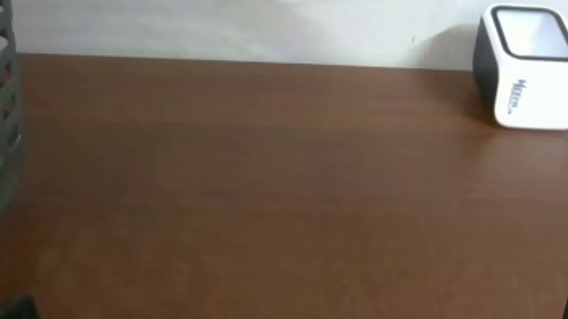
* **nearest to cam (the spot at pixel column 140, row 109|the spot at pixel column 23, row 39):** spot at pixel column 140, row 109
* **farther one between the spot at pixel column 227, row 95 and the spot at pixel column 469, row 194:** spot at pixel column 227, row 95
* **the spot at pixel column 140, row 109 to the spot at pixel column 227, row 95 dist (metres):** 0.088
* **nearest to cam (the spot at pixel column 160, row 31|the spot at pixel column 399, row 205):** spot at pixel column 399, row 205
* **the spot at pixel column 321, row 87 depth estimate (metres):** 0.577
